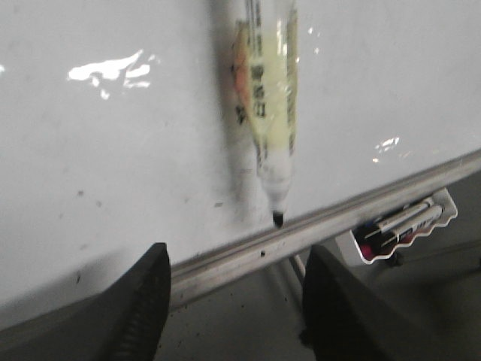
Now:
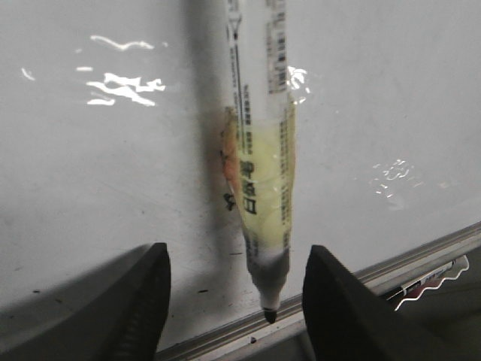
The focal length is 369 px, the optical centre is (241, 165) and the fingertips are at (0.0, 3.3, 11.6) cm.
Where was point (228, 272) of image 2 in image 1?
[239, 188]
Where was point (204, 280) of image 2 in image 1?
[219, 194]
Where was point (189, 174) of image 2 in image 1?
[204, 89]
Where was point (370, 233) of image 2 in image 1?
[364, 158]
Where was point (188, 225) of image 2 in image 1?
[204, 139]
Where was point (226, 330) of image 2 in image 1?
[239, 244]
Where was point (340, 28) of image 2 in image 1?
out of view
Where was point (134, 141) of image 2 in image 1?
[157, 53]
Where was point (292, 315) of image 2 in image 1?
[296, 233]
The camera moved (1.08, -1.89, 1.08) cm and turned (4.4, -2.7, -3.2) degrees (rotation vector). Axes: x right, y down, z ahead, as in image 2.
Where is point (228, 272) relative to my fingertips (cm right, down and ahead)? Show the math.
Match in image 1: (239, 188)
Lens distortion: small
Without the rotation = (239, 188) rotated by (-4.4, 2.7, 3.2) degrees = (254, 217)
Parallax in y = 217 - 272 = -55 px
Pixels from centre = 217 - 165 = 52 px
Depth = (focal length * move down - pixels from centre * move ahead) / parallax = (369 * (-1.89) - 52 * 1.08) / (-55) = (-697.41 - 56.16) / (-55) = -753.57 / (-55) = 13.7 cm
Right of the camera = (x - centre x) * depth / focal length = (228 - 241) * 13.7 / 369 = -0.5 cm
Down from the camera = (y - centre y) * depth / focal length = (272 - 165) * 13.7 / 369 = 4.0 cm
From the fingertips = (right, down, depth) - fingertips = (-0.5, 4.0, 13.7) - (0.0, 3.3, 11.6) = (-0.5, 0.7, 2.1) cm
Would closing now pinch that exact spot? no
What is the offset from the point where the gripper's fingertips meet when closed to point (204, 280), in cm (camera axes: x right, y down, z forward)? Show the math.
Match in image 1: (219, 194)
Lens distortion: small
Without the rotation = (219, 194) rotated by (-4.4, 2.7, 3.2) degrees = (234, 222)
Parallax in y = 222 - 280 = -58 px
Pixels from centre = 222 - 165 = 57 px
Depth = (focal length * move down - pixels from centre * move ahead) / parallax = (369 * (-1.89) - 57 * 1.08) / (-58) = (-697.41 - 61.56) / (-58) = -758.97 / (-58) = 13.1 cm
Right of the camera = (x - centre x) * depth / focal length = (204 - 241) * 13.1 / 369 = -1.3 cm
Down from the camera = (y - centre y) * depth / focal length = (280 - 165) * 13.1 / 369 = 4.1 cm
From the fingertips = (right, down, depth) - fingertips = (-1.3, 4.1, 13.1) - (0.0, 3.3, 11.6) = (-1.3, 0.8, 1.5) cm
Would closing now pinch that exact spot? maybe
